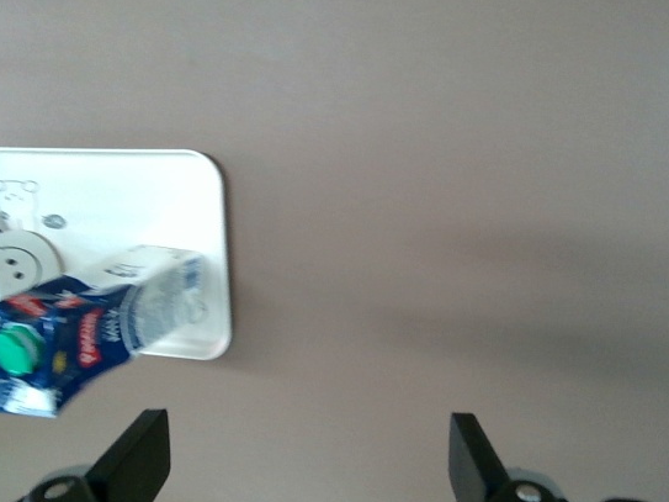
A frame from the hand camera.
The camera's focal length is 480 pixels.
[request] I'm wondering how far the surface at 430,338 is from the surface at 101,445. I need it in cm. Number only.
[reply] 43.0
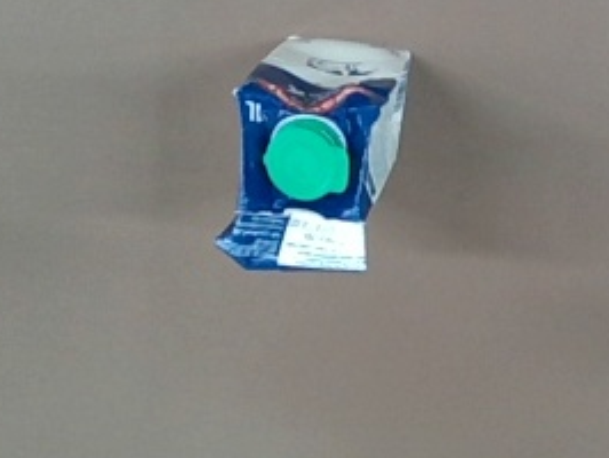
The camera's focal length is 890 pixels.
[request] I'm wondering how far the surface at 278,319 is from the surface at 179,225. I need it in cm. Number only.
[reply] 8.8
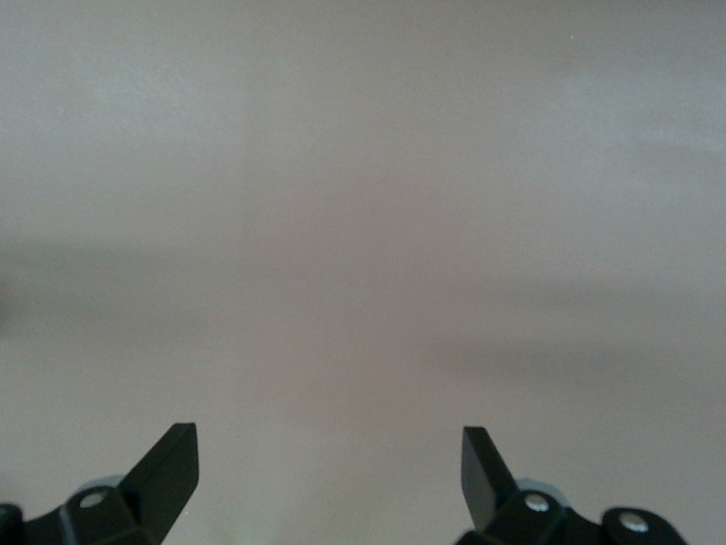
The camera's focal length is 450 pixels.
[request] I'm wondering how far the surface at 423,481 is from the surface at 486,157. I need it in cm. Number only.
[reply] 43.6
